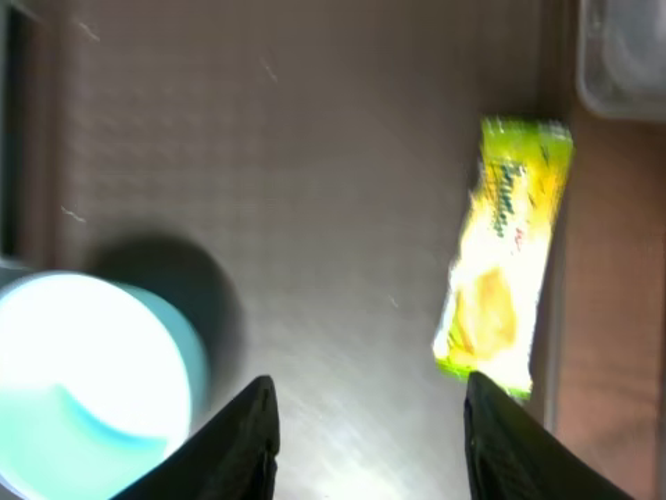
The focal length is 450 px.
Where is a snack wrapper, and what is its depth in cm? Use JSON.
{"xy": [497, 271], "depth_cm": 22.8}
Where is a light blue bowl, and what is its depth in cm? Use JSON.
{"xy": [81, 372], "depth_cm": 27.1}
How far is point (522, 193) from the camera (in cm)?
22.2
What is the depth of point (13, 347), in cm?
23.9
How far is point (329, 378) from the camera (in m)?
0.255
